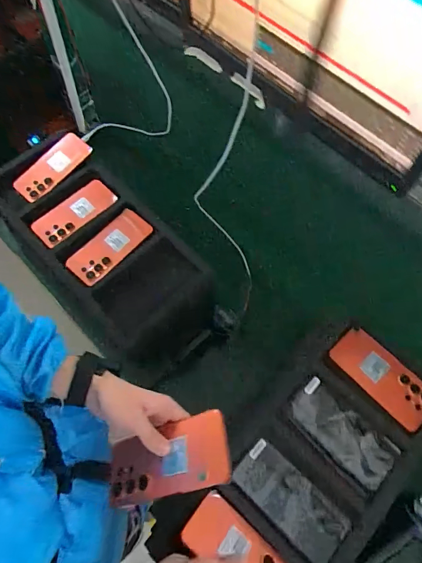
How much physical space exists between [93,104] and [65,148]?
0.724 feet

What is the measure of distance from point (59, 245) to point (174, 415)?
44.4cm

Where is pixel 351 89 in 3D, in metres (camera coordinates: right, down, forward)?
(0.150, -0.205, 0.416)

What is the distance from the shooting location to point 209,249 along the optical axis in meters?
0.79

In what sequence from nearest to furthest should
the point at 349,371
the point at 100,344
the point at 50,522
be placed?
the point at 50,522
the point at 349,371
the point at 100,344

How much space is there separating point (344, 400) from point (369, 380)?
0.06 m

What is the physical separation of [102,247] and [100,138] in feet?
0.90

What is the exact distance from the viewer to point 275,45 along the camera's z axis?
461 millimetres

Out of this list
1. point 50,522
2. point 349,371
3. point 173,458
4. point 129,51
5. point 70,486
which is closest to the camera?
point 50,522

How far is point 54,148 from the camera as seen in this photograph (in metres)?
0.83

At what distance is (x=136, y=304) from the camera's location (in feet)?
2.49

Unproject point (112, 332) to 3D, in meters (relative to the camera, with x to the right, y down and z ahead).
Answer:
(-0.188, 0.098, 0.745)

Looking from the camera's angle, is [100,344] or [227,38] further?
[100,344]

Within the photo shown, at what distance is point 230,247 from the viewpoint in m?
0.79

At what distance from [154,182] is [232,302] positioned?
30.9cm

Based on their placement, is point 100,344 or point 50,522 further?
point 100,344

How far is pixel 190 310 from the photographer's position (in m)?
0.77

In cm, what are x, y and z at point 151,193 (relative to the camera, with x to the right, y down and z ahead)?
(-12.4, -18.5, 81.9)

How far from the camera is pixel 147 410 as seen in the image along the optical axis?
47.3cm

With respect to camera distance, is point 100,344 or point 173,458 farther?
point 100,344

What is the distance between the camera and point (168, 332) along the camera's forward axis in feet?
2.48

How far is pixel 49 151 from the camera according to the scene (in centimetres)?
83.2

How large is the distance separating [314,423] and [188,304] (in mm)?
314
